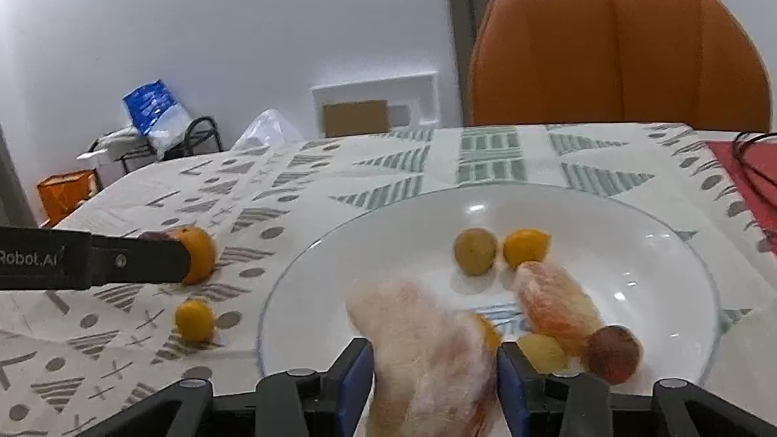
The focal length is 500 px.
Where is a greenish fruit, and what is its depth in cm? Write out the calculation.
Pixel: (476, 252)
Endpoints: (475, 227), (475, 276)
Apparent size = 276 - 227 = 49 px
Actual size ~ 2.8 cm
Distance from the camera = focal length * actual size / apparent size = 500 * 2.8 / 49 = 28.6 cm
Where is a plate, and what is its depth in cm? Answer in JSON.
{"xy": [656, 258], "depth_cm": 23.4}
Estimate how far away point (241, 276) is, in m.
0.32
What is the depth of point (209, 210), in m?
0.42
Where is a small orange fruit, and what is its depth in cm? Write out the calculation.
Pixel: (527, 246)
Endpoints: (502, 254), (551, 238)
Apparent size = sqrt((551 - 502)**2 + (254 - 238)**2) = 52 px
Actual size ~ 2.9 cm
Distance from the camera = focal length * actual size / apparent size = 500 * 2.9 / 52 = 27.9 cm
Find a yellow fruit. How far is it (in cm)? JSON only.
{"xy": [546, 352], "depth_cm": 19.6}
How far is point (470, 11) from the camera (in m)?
1.56
